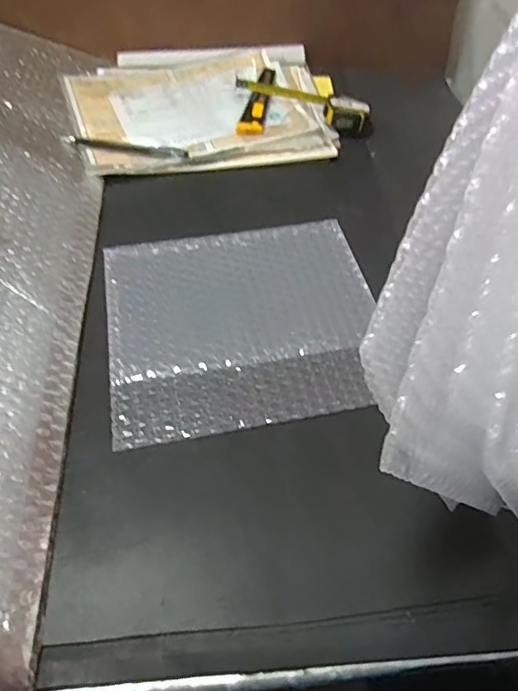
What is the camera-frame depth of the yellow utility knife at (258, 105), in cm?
73.4
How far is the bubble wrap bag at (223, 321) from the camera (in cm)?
50.2
